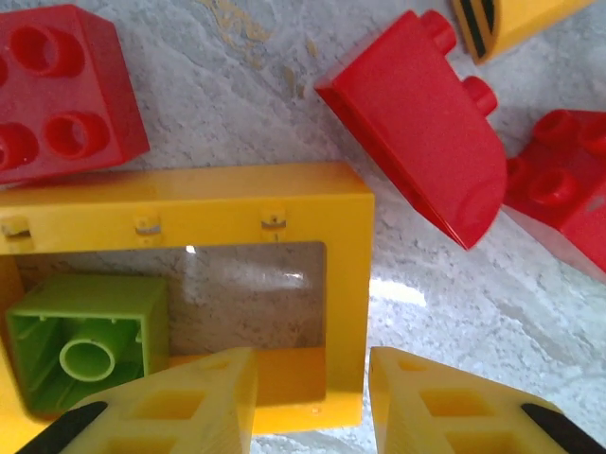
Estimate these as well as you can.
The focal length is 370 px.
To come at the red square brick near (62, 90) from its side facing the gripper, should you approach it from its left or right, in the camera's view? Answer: right
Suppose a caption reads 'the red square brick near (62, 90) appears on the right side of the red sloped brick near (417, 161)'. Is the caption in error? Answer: yes
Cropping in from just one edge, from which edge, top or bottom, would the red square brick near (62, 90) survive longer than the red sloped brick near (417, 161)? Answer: bottom
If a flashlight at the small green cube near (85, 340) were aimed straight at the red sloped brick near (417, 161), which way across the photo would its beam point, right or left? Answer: right
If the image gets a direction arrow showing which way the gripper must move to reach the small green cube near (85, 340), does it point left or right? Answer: left
